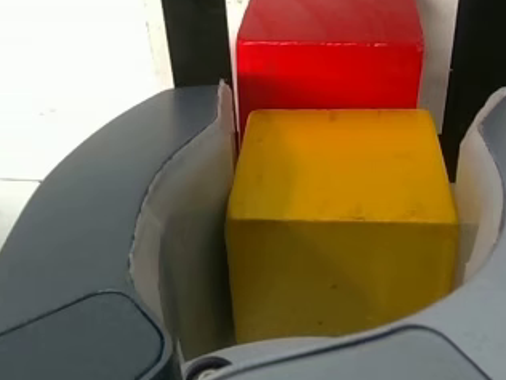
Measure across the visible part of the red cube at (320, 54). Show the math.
Physical span: about 4.0 cm
Opposite edges: (234, 59), (422, 49)
Span in the image = sqrt((422 - 234)^2 + (59 - 49)^2) = 188 px
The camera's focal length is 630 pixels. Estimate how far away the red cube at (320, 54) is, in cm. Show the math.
Depth = focal length * physical span / span in the image = 630 * 4.0 / 188 = 13.4 cm
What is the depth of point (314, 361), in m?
0.061
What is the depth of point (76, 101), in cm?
19.8
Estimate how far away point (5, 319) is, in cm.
7.4
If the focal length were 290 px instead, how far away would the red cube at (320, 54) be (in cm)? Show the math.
Depth = focal length * physical span / span in the image = 290 * 4.0 / 188 = 6.2 cm
